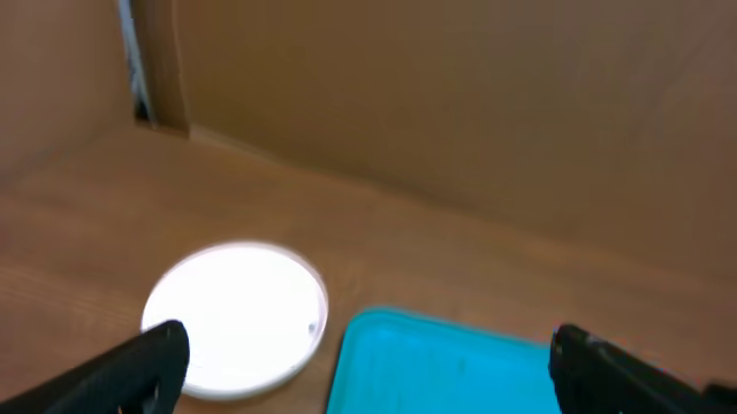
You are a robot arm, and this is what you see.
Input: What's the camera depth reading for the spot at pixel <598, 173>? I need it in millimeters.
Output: 605 mm
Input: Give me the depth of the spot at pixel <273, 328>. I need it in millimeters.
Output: 412 mm
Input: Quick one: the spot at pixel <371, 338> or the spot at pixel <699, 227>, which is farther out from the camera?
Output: the spot at pixel <699, 227>
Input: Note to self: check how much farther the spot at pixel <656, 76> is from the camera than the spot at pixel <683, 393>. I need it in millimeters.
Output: 444 mm
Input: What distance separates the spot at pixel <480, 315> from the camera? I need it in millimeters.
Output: 492 mm
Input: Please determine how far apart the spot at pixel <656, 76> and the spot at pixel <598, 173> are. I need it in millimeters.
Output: 160 mm
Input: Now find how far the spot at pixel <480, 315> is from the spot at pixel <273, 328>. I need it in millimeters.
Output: 265 mm
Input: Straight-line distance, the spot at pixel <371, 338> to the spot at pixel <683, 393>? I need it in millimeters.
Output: 388 mm
